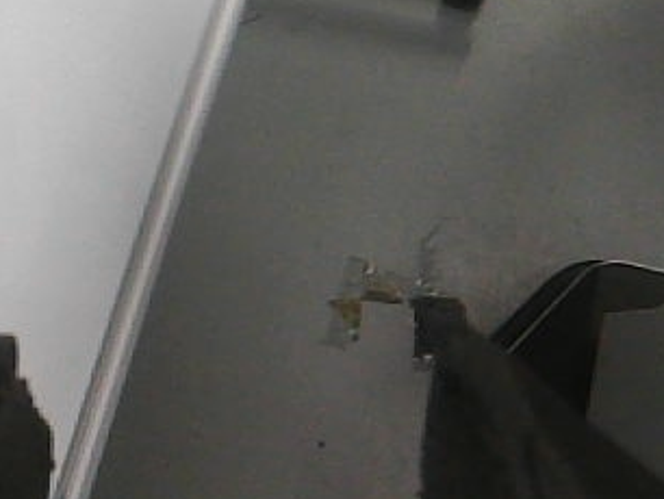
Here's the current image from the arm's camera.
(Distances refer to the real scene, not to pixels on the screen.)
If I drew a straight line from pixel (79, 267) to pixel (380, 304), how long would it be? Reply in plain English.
Roughly 74.2 centimeters.
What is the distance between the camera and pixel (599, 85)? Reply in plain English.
It's roughly 121.7 centimeters from the lens.
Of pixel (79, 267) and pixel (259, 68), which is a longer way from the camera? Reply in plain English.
Looks like pixel (259, 68).
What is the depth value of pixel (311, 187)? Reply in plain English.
Roughly 117.2 centimeters from the viewpoint.
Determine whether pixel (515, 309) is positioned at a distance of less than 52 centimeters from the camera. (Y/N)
N
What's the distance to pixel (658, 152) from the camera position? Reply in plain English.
About 119.6 centimeters.
